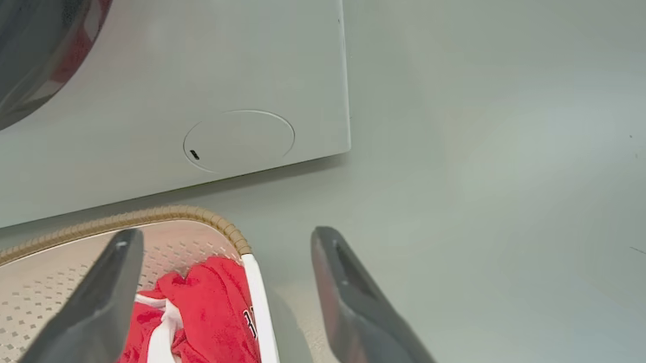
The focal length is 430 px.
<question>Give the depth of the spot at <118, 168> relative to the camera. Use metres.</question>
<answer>I'd say 0.432 m.</answer>
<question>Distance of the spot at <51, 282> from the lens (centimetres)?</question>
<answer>It's 35.8 cm away.</answer>
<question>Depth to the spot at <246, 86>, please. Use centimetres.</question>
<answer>Approximately 37.9 cm.</answer>
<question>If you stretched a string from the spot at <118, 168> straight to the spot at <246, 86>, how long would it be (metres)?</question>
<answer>~0.173 m</answer>
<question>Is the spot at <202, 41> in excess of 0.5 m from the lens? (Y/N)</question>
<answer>N</answer>
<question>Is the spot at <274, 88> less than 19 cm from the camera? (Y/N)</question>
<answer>N</answer>
